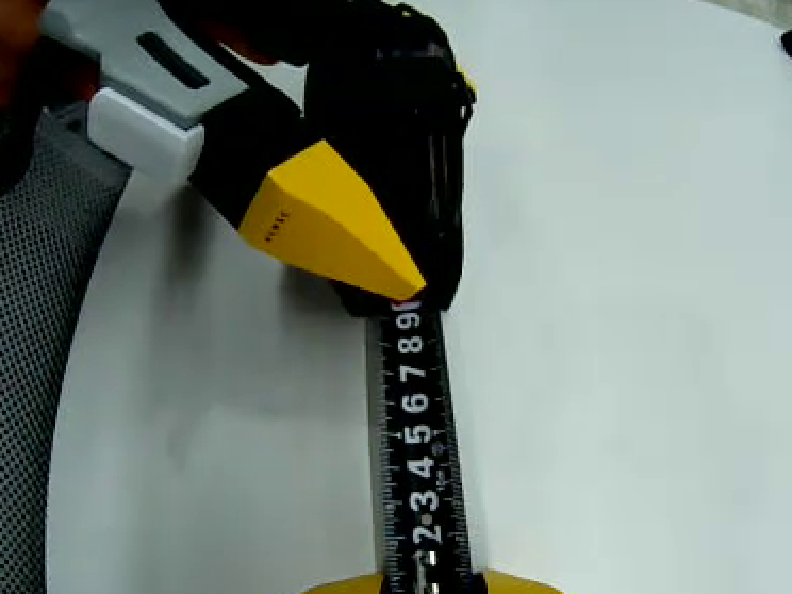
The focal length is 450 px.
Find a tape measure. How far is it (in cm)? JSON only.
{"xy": [424, 543], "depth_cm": 11.0}
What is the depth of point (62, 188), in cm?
18.2
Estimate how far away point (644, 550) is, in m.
0.123
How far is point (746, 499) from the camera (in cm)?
12.6
